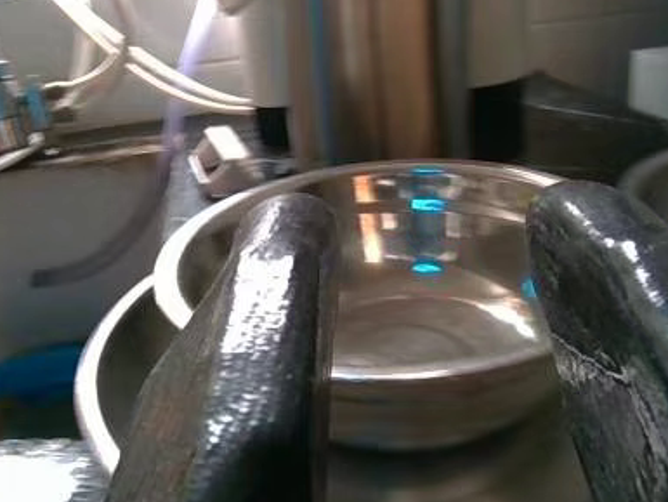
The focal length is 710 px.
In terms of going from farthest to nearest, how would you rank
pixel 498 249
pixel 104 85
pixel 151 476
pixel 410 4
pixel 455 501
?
pixel 104 85 > pixel 410 4 > pixel 498 249 > pixel 455 501 > pixel 151 476

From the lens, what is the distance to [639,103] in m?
0.53

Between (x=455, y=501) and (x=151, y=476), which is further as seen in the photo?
(x=455, y=501)

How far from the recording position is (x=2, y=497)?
175 millimetres

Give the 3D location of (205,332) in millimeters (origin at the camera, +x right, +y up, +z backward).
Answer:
(-12, -8, -67)

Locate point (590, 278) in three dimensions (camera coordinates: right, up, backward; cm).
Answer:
(2.8, -0.3, -7.7)

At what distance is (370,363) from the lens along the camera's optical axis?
22.9 centimetres

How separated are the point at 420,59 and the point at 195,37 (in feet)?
0.83

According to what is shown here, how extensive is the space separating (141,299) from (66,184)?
0.36 meters

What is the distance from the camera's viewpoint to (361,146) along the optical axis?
373 mm

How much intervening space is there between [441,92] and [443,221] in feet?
0.48

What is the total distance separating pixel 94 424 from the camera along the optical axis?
0.17 meters

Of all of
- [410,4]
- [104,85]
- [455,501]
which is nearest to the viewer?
[455,501]

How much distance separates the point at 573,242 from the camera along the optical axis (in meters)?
0.08

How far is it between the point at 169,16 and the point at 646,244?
1.760ft

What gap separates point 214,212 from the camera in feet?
0.79

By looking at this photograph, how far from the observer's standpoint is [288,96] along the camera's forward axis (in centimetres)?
38.0

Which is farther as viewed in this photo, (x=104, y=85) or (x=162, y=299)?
(x=104, y=85)

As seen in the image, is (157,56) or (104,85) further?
(157,56)

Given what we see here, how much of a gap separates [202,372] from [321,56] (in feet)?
1.04

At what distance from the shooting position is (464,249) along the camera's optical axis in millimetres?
239

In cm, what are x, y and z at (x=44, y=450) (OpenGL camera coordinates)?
(-7.8, -5.3, -18.7)

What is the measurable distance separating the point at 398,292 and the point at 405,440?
0.268ft
